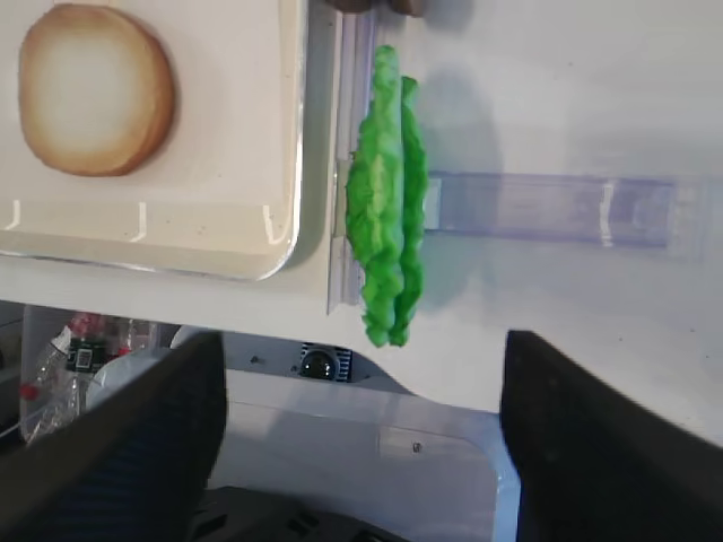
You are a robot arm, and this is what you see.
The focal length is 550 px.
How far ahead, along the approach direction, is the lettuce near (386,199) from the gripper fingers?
2.6 in
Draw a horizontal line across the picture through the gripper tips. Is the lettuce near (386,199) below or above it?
above
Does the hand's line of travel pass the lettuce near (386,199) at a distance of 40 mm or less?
yes
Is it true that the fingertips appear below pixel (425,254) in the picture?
yes
